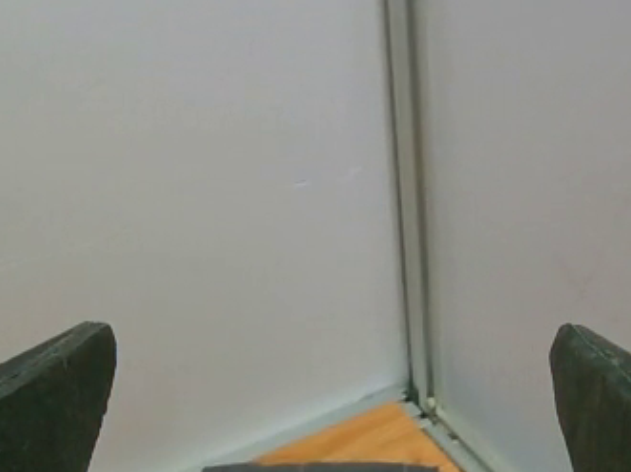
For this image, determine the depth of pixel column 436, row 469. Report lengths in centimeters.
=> 61.5 cm, roughly.
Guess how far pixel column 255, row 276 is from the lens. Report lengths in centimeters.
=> It's roughly 66.1 cm from the lens.
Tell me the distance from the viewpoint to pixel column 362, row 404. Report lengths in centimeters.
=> The depth is 74.7 cm.
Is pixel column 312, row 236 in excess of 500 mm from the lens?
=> yes
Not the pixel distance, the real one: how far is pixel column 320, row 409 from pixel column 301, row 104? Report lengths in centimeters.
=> approx 30.9 cm
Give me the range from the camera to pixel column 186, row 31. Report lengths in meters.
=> That's 0.563 m.
